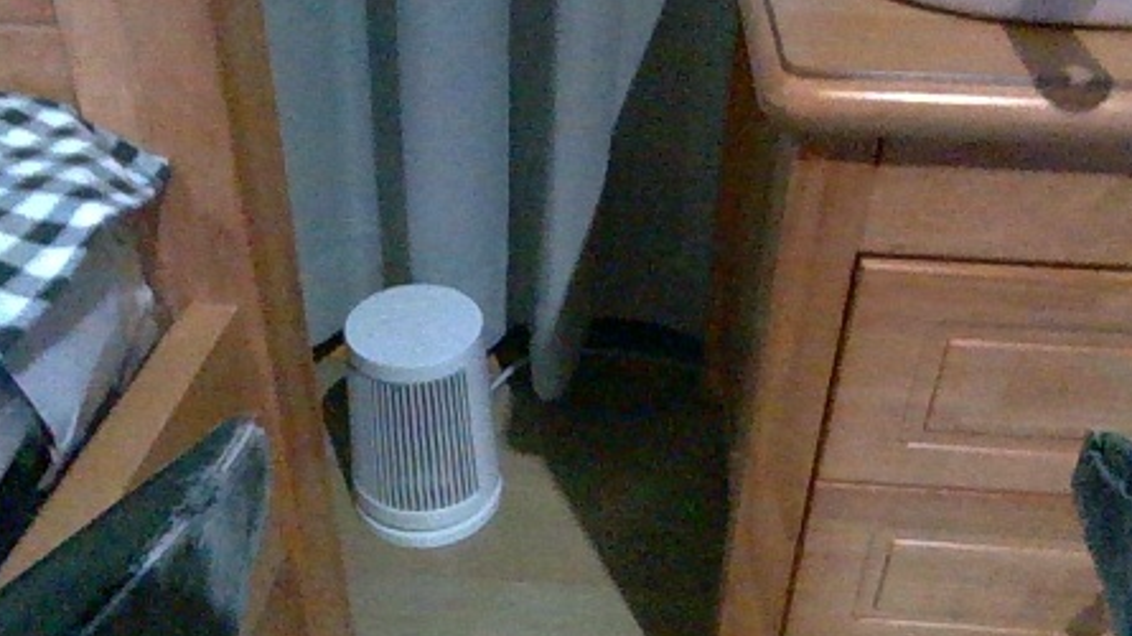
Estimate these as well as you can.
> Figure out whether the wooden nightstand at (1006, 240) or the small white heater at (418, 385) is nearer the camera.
wooden nightstand
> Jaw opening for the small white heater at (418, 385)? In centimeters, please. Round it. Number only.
11
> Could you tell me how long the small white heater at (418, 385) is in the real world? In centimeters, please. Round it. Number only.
22
